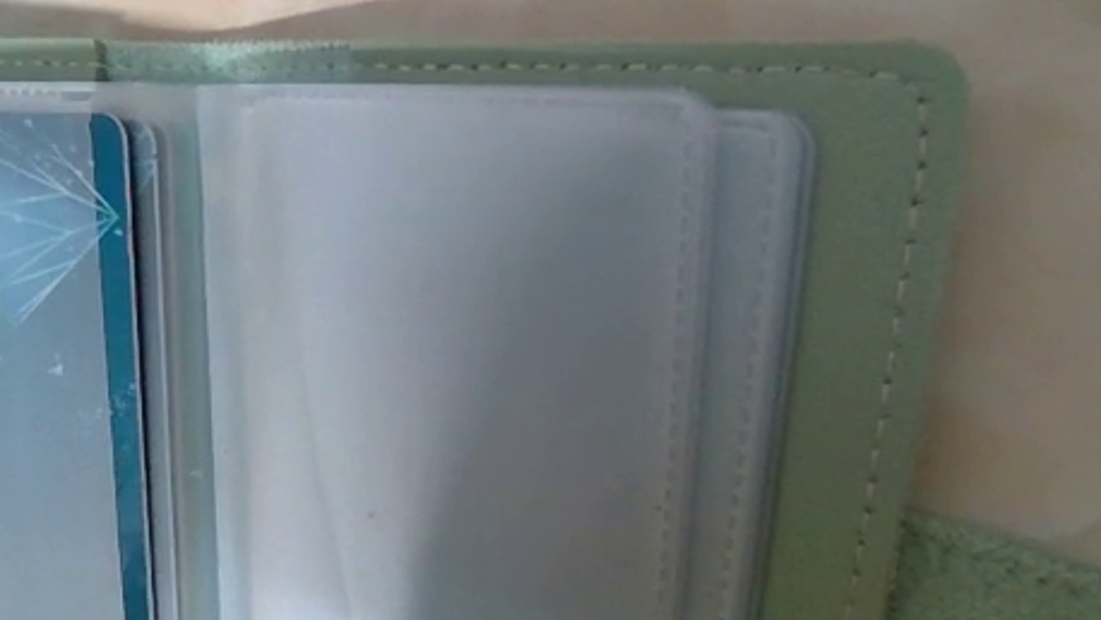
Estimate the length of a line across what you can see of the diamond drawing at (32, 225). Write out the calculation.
Physical size ~ 2.3 cm
Opposite edges: (19, 116), (42, 302)
Size in pixels = sqrt((42 - 19)**2 + (302 - 116)**2) = 187 px
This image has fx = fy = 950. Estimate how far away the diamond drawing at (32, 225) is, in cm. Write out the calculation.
Depth = focal length * physical size / size in pixels = 950 * 2.3 / 187 = 11.7 cm
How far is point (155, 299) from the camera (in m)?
0.114
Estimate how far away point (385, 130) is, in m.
0.097
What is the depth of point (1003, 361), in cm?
8.2
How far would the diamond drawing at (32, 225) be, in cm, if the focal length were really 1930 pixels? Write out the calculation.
Depth = focal length * physical size / size in pixels = 1930 * 2.3 / 187 = 23.7 cm
